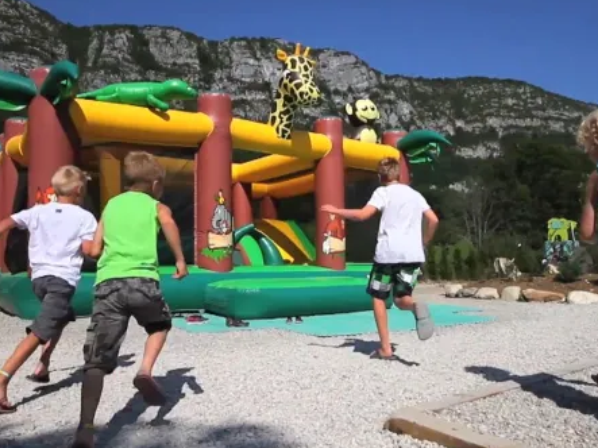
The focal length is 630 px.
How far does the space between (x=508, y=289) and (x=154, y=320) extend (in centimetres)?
837

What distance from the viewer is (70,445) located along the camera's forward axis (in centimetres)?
230

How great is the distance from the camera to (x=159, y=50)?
65.7 meters

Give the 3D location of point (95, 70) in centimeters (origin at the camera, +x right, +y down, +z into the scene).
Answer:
(-1853, -1394, 5714)

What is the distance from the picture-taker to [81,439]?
2.25 meters

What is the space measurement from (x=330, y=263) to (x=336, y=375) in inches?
232

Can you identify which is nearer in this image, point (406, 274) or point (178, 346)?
point (406, 274)

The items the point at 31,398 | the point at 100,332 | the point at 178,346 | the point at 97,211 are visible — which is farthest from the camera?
the point at 97,211

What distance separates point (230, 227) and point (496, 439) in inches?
238

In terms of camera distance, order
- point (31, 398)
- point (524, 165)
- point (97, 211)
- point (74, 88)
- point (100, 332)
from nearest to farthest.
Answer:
1. point (100, 332)
2. point (31, 398)
3. point (74, 88)
4. point (97, 211)
5. point (524, 165)

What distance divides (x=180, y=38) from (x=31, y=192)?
64.7m

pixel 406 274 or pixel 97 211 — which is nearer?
pixel 406 274

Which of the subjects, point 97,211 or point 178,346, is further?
point 97,211

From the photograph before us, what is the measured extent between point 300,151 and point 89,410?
23.9ft

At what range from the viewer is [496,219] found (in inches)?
1491

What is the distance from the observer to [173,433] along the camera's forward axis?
2610mm

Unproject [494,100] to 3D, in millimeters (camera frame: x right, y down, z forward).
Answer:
(24444, -15422, 77524)

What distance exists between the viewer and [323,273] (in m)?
8.36

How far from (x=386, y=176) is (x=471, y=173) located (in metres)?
44.5

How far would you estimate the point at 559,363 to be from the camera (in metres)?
3.99

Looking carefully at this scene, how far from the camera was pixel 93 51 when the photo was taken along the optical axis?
60802mm

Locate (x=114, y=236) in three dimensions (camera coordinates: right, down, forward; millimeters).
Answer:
(-783, 54, 2664)

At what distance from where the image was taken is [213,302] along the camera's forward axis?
282 inches
